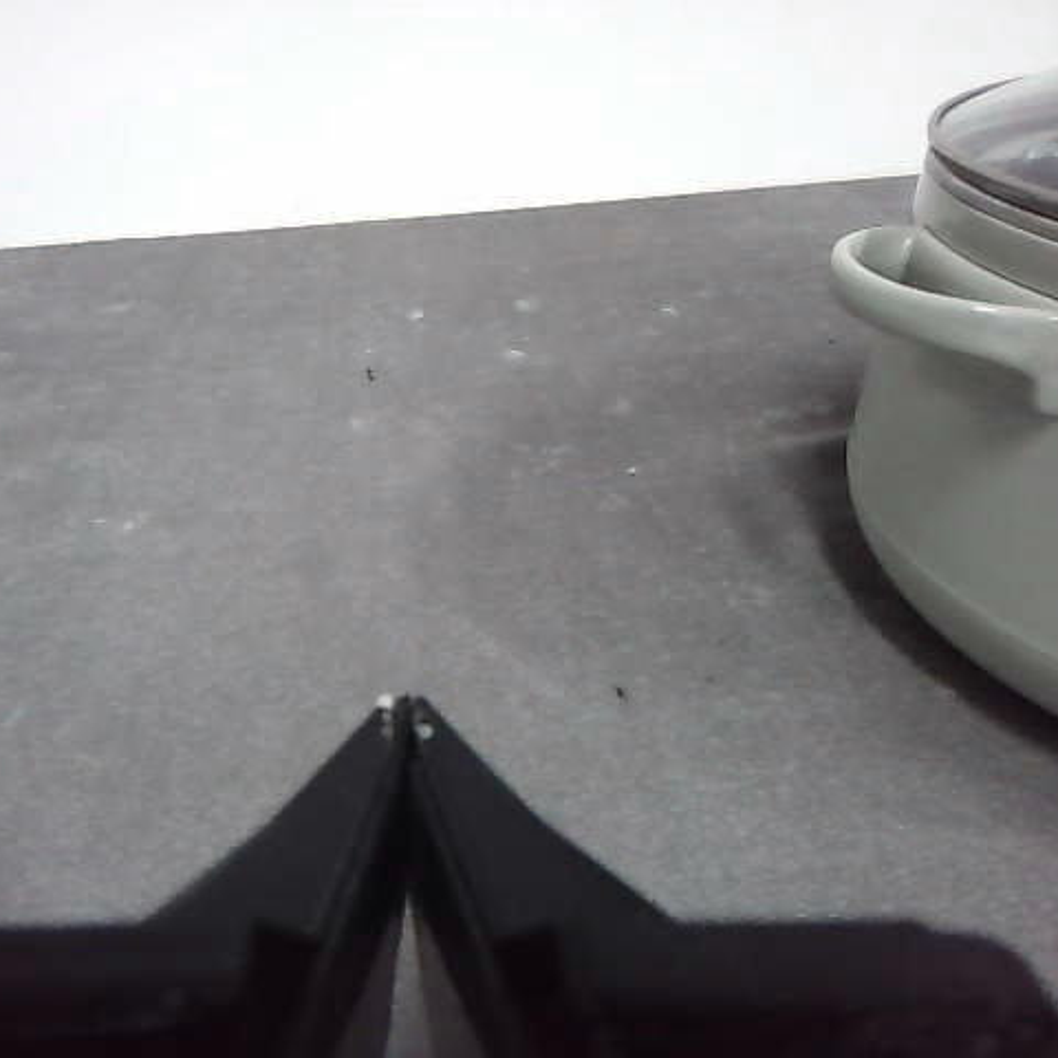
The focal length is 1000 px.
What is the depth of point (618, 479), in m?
0.410
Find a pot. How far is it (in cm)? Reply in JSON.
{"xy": [981, 466], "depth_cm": 25.8}
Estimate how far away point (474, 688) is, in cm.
31.1
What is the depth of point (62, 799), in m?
0.284
